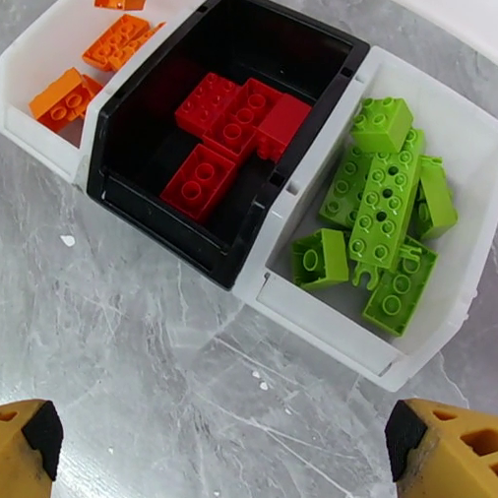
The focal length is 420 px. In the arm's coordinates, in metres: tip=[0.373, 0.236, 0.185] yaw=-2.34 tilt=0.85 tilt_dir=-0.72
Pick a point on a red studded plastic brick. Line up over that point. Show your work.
Red studded plastic brick: pixel (203, 179)
Going straight down, the gripper lands at: (241, 396)
Gap right in the picture ≈ -0.022 m
Gap up in the picture ≈ 0.141 m
Picture right, in the arm's axes = (cos(yaw), sin(yaw)) = (cos(-2.34), sin(-2.34)) = (-0.696, -0.718)
Picture up, in the arm's axes = (-sin(yaw), cos(yaw)) = (0.718, -0.696)
Move = gap right * picture right + gap up * picture up = -0.022 * (-0.696, -0.718) + 0.141 * (0.718, -0.696) = (0.117, -0.082) m
Target = tip + move = (0.373, 0.236) + (0.117, -0.082) = (0.490, 0.154) m
Distance to move = sqrt(0.117^2 + (-0.082)^2) = 0.143 m
Already lined up (within 0.02 m)? 0.143 >= 0.02, so no
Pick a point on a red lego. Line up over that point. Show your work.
Red lego: pixel (200, 109)
Going straight down, the gripper lands at: (241, 396)
Gap right in the picture ≈ -0.026 m
Gap up in the picture ≈ 0.201 m
Picture right, in the arm's axes = (cos(yaw), sin(yaw)) = (cos(-2.34), sin(-2.34)) = (-0.696, -0.718)
Picture up, in the arm's axes = (-sin(yaw), cos(yaw)) = (0.718, -0.696)
Move = gap right * picture right + gap up * picture up = -0.026 * (-0.696, -0.718) + 0.201 * (0.718, -0.696) = (0.162, -0.121) m
Target = tip + move = (0.373, 0.236) + (0.162, -0.121) = (0.535, 0.115) m
Distance to move = sqrt(0.162^2 + (-0.121)^2) = 0.202 m
Already lined up (within 0.02 m)? 0.202 >= 0.02, so no
